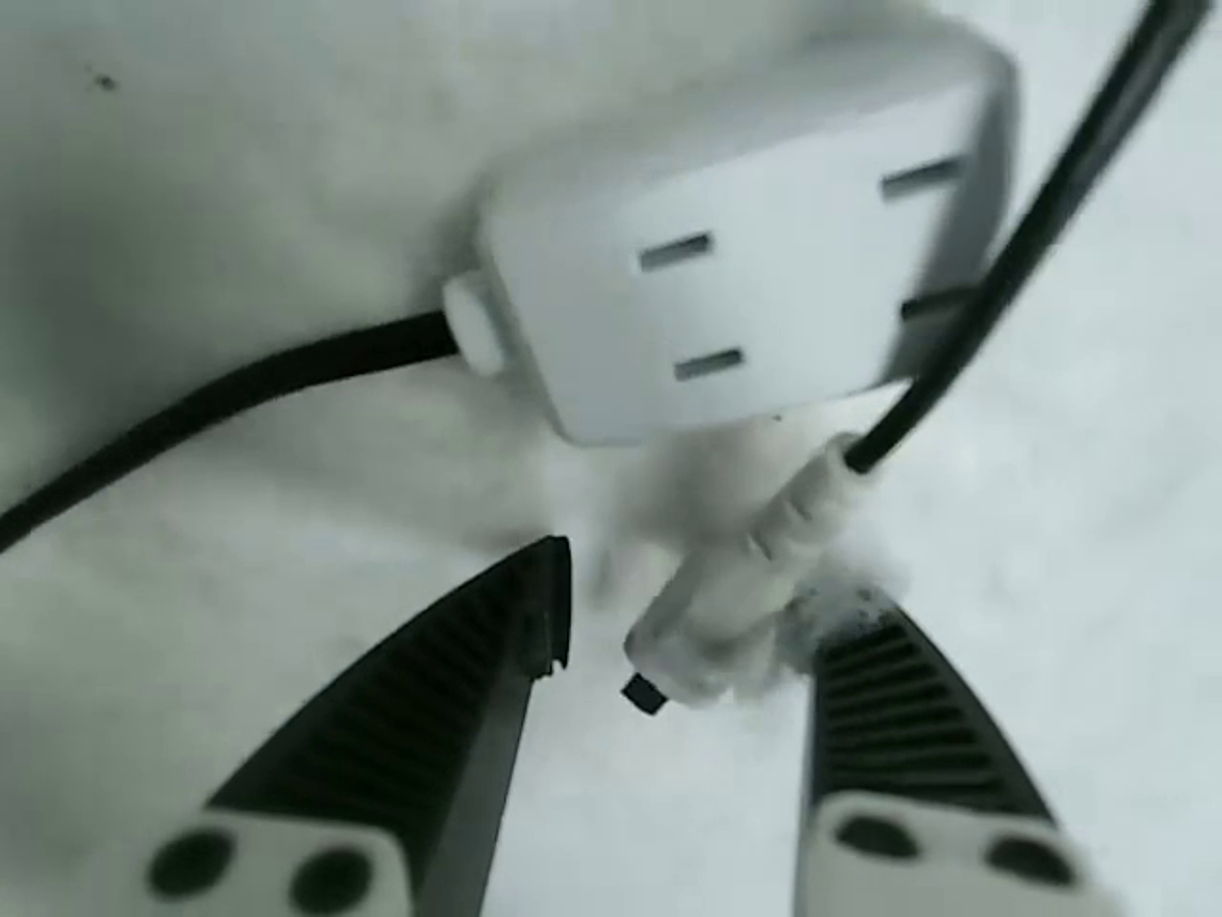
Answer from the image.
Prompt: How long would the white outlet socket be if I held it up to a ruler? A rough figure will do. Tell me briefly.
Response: Estimated 56 mm.

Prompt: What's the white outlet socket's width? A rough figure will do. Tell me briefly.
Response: Something like 32 mm.

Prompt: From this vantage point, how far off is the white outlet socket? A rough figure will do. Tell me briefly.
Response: I'd say 78 mm.

